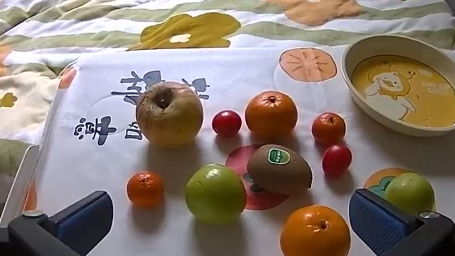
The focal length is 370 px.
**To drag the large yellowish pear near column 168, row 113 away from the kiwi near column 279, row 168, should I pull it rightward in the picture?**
no

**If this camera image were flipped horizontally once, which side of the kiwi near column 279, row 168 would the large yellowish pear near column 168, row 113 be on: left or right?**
right

